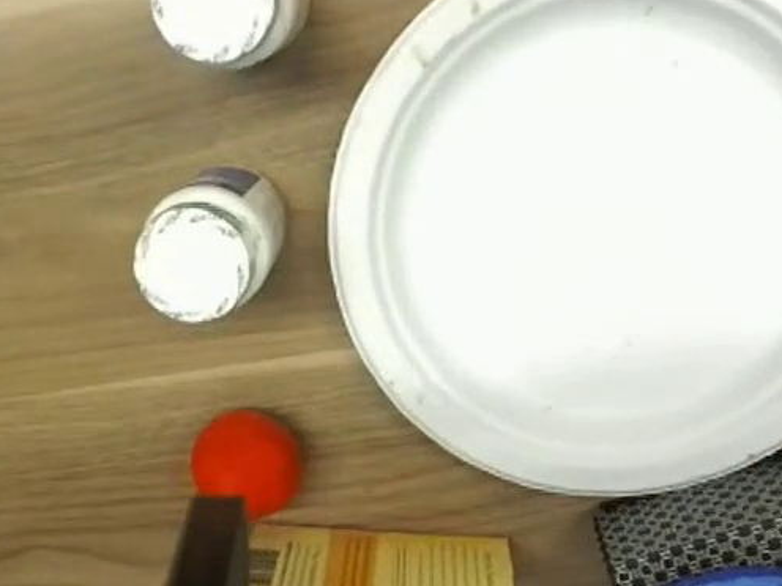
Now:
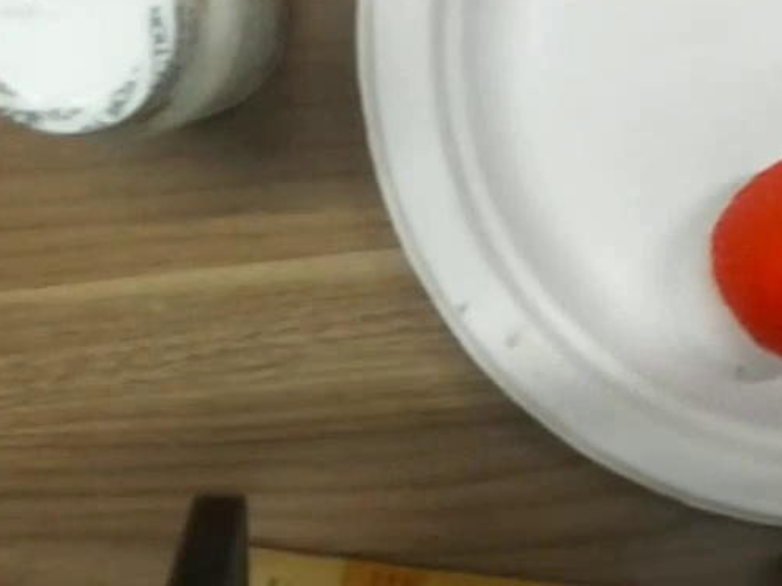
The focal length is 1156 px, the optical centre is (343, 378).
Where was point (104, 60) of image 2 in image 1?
[213, 289]
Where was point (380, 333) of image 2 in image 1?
[345, 396]
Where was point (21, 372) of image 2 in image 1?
[132, 428]
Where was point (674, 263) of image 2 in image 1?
[507, 352]
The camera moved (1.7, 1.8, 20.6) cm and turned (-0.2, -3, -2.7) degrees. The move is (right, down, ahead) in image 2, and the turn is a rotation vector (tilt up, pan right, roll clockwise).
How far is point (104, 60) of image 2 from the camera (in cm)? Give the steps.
Match in image 1: (213, 289)
Lens distortion: small
With the camera's turn undone = (213, 289) rotated by (0.2, 3, 2.7) degrees = (278, 281)
Disparity in y = 281 - 60 = 221 px
Pixels from centre = 281 - 378 = -97 px
Depth = (focal length * move down - pixels from centre * move ahead) / disparity = (1156 * 1.8 - (-97) * 20.6) / 221 = (2080.8 - (-1998.2)) / 221 = 4079 / 221 = 18.5 cm
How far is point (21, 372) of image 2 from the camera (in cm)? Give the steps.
Match in image 1: (132, 428)
Lens distortion: small
With the camera's turn undone = (132, 428) rotated by (0.2, 3, 2.7) degrees = (192, 415)
Disparity in x = 192 - 21 = 171 px
Pixels from centre = 192 - 343 = -151 px
Depth = (focal length * move right - pixels from centre * move ahead) / disparity = (1156 * 1.7 - (-151) * 20.6) / 171 = (1965.2 - (-3110.6)) / 171 = 5075.8 / 171 = 29.7 cm
